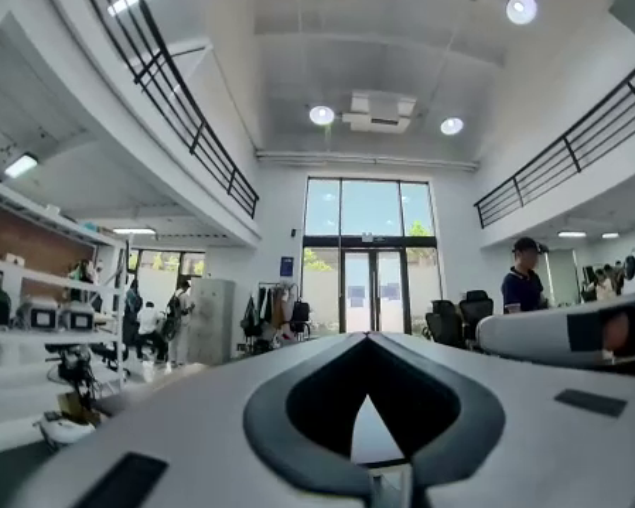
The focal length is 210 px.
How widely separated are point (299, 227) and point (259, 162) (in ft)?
7.620

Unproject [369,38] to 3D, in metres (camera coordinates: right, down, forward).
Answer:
(0.840, -4.469, 3.069)

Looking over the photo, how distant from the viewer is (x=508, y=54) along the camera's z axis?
7.951 ft

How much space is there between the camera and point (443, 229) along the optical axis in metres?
5.096

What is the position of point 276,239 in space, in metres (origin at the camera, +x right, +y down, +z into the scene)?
(-1.034, -0.347, 5.456)

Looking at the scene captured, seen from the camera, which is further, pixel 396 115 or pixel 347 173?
pixel 347 173

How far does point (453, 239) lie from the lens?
5.008 meters

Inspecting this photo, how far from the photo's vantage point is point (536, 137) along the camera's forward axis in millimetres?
2529

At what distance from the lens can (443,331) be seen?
207.7cm

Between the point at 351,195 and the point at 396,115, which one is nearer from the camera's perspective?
the point at 396,115

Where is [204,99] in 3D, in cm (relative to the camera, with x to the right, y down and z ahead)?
(-208.6, -254.1, 306.2)

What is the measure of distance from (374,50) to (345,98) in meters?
1.466

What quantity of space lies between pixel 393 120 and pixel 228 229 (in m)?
4.036

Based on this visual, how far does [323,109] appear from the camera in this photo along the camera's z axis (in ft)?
13.496

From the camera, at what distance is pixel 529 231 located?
3348 mm

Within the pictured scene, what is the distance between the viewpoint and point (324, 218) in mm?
5771

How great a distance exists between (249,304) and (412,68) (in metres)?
6.713

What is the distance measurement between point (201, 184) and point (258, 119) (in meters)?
3.142

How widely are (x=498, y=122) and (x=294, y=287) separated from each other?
6700 mm

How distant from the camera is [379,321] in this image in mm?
5097

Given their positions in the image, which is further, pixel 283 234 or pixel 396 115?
pixel 283 234
